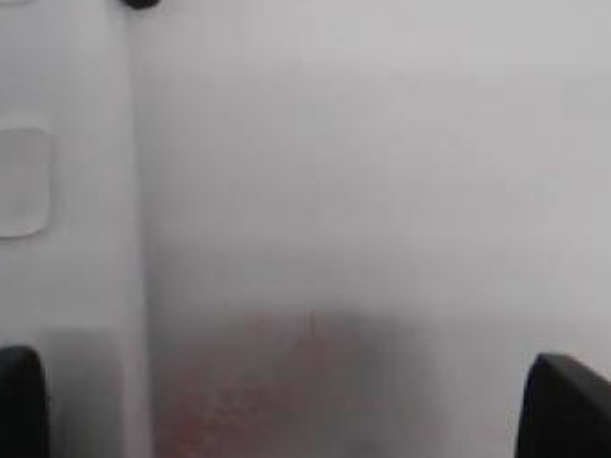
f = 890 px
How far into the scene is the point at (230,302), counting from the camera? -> Approximately 16cm.
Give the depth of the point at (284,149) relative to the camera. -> Approximately 17cm.
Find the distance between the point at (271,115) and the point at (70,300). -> Approximately 6cm.
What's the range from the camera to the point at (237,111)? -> Approximately 17cm.
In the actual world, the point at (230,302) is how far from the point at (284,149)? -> Approximately 3cm.
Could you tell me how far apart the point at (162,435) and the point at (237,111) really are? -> Approximately 6cm.
